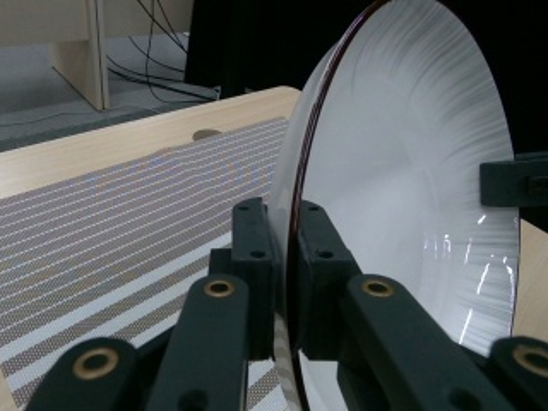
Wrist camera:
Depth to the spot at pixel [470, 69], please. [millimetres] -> 179
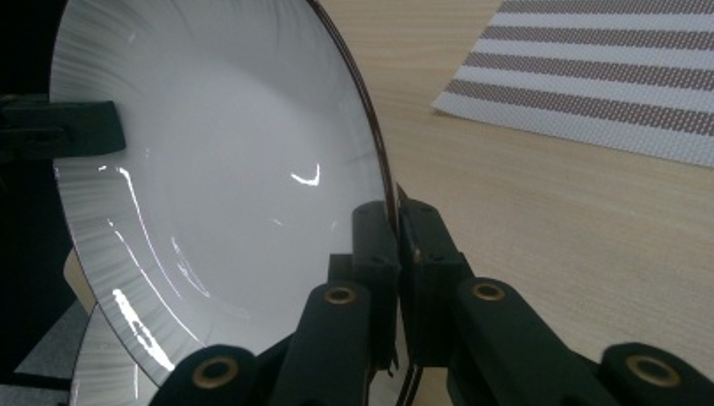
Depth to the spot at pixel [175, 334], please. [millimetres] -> 186
